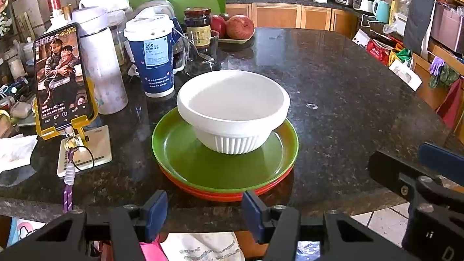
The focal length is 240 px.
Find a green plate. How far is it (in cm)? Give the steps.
Pixel: (189, 161)
Edges: (152, 150), (294, 164)
Size in the image = sqrt((294 - 152)^2 + (164 - 150)^2) = 143 px
Actual size ≈ 16.8 cm
Depth = focal length * actual size / size in the image = 240 * 16.8 / 143 = 28.2 cm
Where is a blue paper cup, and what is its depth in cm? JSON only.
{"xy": [152, 57], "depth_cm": 39.9}
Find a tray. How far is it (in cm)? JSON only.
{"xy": [236, 41], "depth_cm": 66.1}
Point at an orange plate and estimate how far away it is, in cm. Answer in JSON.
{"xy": [222, 195], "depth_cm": 24.7}
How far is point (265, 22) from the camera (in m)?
2.527
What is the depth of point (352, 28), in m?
2.440
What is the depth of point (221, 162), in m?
0.304
